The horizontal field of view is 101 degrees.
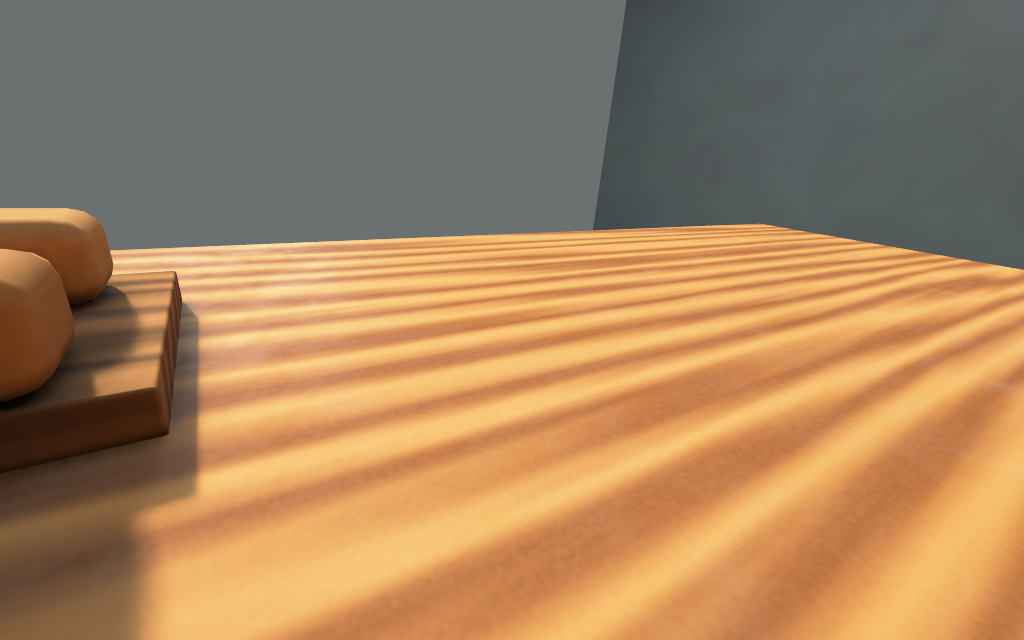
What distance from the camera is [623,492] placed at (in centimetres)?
18.4

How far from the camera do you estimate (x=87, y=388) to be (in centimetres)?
18.2

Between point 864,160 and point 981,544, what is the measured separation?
244.6 cm

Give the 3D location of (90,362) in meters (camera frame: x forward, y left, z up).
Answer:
(0.201, 0.198, -0.020)

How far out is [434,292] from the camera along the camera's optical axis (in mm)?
415

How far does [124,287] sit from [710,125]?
2906 millimetres

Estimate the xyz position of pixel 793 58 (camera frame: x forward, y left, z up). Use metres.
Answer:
(2.147, -1.412, 1.312)

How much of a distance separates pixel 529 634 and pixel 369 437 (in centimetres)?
11.4

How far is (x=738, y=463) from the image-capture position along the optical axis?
0.685 ft

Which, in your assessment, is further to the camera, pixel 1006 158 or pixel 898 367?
pixel 1006 158

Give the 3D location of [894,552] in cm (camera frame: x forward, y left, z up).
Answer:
(16.6, -14.8, -9.0)

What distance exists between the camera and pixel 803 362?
32.8cm

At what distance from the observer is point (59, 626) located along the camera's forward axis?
0.119 meters

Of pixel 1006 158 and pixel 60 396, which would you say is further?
pixel 1006 158

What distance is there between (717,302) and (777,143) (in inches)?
92.25

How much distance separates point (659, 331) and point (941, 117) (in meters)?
2.295

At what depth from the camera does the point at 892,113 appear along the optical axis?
73.63 inches

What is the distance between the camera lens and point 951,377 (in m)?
0.324

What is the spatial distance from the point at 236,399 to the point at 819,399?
1.138 feet

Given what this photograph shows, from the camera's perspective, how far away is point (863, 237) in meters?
2.016

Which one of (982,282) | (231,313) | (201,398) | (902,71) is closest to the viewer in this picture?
(201,398)

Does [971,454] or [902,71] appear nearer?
[971,454]

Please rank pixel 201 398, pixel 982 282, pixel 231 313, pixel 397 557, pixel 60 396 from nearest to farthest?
pixel 397 557 < pixel 60 396 < pixel 201 398 < pixel 231 313 < pixel 982 282
